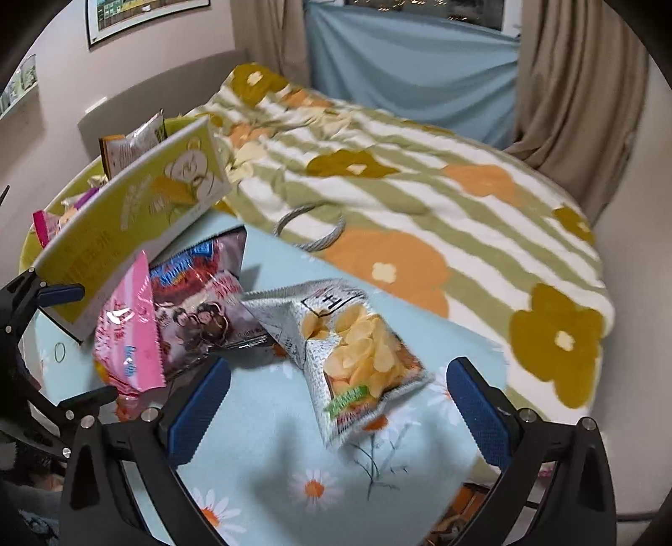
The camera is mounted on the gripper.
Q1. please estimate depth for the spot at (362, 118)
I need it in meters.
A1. The depth is 0.861 m.

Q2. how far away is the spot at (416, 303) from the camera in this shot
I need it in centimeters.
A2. Estimated at 44.0 cm.

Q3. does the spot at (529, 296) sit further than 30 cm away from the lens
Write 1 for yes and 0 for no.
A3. 1

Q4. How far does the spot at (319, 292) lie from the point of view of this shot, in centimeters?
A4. Roughly 16.3 cm from the viewpoint.

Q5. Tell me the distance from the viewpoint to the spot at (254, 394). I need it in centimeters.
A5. Maybe 19.0 cm.

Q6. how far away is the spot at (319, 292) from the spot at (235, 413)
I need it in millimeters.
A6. About 124 mm.

